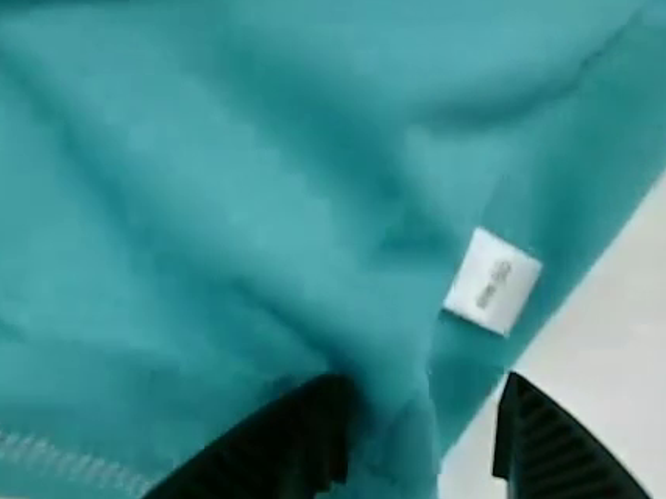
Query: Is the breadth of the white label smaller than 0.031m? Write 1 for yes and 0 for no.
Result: 1
